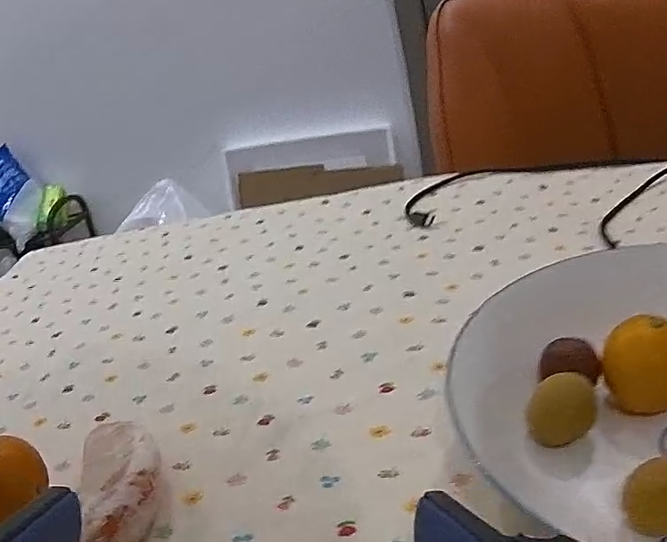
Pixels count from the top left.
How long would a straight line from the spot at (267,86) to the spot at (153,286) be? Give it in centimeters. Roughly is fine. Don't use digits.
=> one hundred thirty-nine centimetres
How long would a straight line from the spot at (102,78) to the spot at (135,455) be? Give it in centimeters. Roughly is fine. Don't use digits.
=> one hundred seventy-eight centimetres
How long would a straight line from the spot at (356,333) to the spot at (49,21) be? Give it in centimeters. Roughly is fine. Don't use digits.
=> one hundred eighty centimetres
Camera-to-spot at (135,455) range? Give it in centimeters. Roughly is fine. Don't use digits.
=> twenty-five centimetres
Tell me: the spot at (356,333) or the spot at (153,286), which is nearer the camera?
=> the spot at (356,333)
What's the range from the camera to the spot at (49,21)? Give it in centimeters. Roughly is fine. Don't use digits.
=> one hundred seventy-five centimetres
